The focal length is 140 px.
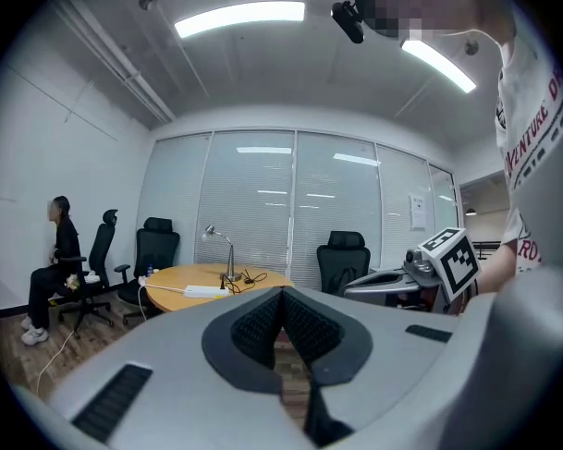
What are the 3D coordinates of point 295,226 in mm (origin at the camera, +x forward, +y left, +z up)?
(1461, -146, -20)

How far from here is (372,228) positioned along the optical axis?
1451 mm

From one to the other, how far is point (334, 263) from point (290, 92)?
93.17 inches

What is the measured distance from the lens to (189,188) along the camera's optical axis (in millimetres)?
1508

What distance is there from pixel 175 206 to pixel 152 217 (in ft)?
1.035

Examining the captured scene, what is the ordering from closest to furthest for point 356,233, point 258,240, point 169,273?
1. point 169,273
2. point 356,233
3. point 258,240

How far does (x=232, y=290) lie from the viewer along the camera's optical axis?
2.421 ft

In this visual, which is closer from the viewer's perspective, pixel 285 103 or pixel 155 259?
pixel 155 259

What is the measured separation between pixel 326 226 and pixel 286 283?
756mm

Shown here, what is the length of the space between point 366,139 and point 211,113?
2240 millimetres

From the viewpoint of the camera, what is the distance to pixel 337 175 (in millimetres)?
1495

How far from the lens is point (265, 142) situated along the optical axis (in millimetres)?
1531

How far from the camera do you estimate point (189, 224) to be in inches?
58.36

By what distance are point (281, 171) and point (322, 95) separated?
4.812ft

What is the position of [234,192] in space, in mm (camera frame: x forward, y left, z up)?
(1495, 530, 363)

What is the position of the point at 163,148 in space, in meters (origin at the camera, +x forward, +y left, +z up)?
(1.558, 1.796, 1.150)

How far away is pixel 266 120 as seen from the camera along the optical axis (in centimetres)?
155.3

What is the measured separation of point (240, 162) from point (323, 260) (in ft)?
4.582

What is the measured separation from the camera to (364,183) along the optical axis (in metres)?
1.486

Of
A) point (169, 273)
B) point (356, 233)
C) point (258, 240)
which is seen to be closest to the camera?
point (169, 273)

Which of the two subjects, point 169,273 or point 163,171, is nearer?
point 169,273

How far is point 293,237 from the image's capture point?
1453 millimetres

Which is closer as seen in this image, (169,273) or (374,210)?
(169,273)
